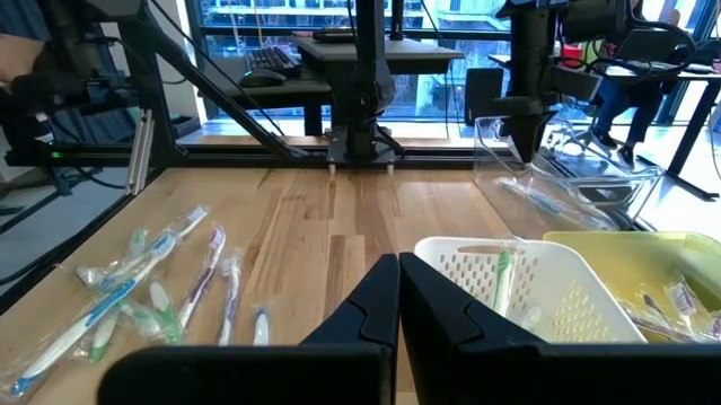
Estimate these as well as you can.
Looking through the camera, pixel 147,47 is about 23.0 inches away.
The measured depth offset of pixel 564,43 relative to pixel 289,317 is 4.0 inches.
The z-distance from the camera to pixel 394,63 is 43.0 inches.
